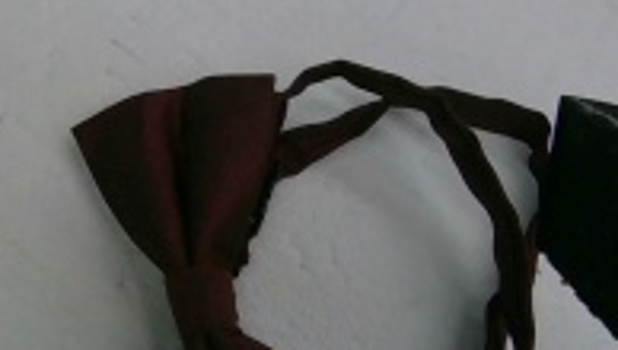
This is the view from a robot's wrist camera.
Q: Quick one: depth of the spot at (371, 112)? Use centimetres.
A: 21.2 cm.
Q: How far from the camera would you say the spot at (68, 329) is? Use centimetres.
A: 17.2 cm.
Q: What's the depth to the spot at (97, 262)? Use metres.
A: 0.180 m.
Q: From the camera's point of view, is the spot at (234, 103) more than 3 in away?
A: Yep.
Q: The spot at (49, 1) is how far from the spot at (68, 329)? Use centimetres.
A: 10.3 cm.
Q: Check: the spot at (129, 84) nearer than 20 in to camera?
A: Yep.
